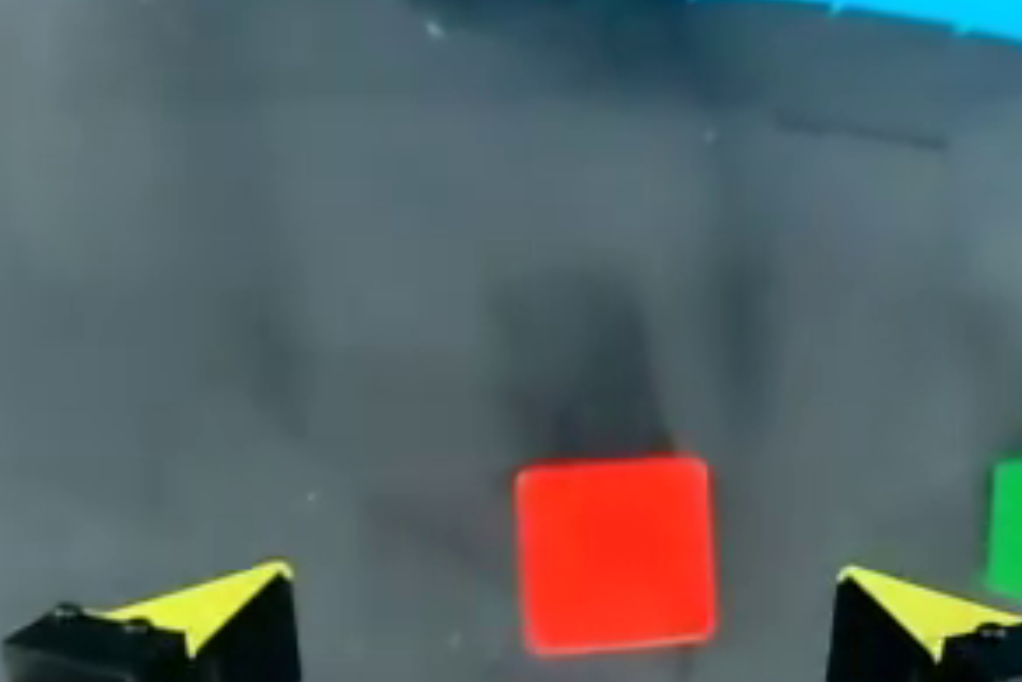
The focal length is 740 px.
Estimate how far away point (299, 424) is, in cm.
13.8
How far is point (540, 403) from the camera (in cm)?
14.1
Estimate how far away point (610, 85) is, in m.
0.152
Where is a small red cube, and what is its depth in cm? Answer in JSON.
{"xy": [614, 533], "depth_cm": 10.9}
